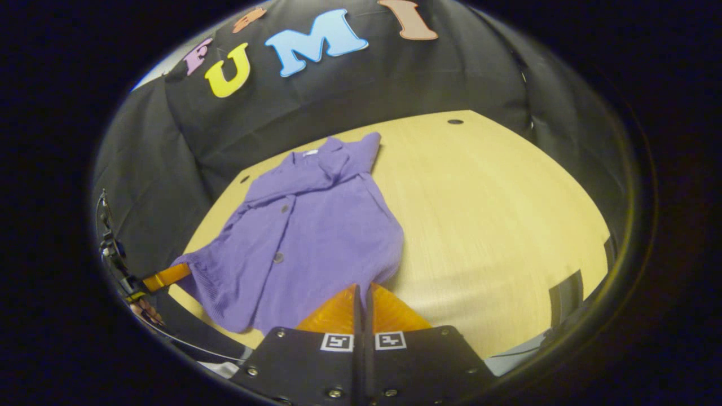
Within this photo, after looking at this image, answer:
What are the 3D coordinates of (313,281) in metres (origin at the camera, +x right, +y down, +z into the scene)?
(-0.063, 0.108, 0.212)

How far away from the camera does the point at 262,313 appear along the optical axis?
0.182 meters

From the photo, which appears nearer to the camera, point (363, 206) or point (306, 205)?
point (363, 206)

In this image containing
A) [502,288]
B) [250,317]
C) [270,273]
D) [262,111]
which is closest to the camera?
[502,288]

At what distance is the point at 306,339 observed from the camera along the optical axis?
0.200ft

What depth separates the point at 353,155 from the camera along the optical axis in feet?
1.274

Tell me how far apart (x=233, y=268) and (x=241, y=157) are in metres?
0.700

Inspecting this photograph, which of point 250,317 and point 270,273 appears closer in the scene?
point 250,317

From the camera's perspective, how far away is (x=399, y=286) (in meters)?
0.182

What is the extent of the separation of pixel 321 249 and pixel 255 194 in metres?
0.304

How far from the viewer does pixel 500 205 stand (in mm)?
207

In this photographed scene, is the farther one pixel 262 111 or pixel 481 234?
pixel 262 111

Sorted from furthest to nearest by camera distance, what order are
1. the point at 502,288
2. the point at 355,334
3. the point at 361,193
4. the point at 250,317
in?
1. the point at 361,193
2. the point at 250,317
3. the point at 502,288
4. the point at 355,334

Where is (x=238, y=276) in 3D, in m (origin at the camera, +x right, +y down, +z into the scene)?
(-0.220, 0.139, 0.246)

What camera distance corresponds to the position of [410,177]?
31.8 centimetres

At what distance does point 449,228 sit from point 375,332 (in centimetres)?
18.2

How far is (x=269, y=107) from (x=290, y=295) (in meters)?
0.743

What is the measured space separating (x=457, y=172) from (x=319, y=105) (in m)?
0.564

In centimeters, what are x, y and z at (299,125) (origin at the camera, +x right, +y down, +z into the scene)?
(-24.8, -37.1, 62.5)

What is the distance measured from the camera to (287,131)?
64.2 centimetres

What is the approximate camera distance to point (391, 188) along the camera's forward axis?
310mm

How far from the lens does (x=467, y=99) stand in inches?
19.34

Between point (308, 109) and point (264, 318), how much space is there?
721 millimetres
